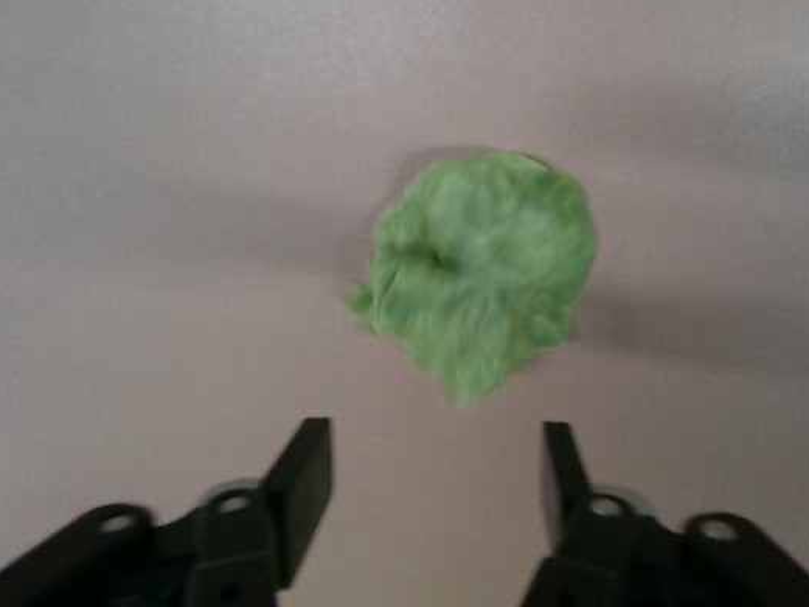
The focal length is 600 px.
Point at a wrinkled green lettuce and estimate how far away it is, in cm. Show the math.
Location: (485, 253)
Endpoints: (408, 351), (563, 174)
Apparent span = √((563 − 408)² + (351 − 174)²) = 235 px
Actual span ≈ 11.7 cm
Depth = focal length × actual span ÷ apparent span = 600 × 11.7 ÷ 235 = 29.9 cm
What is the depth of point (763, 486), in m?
0.315
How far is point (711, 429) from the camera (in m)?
0.309
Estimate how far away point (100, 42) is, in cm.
29.2
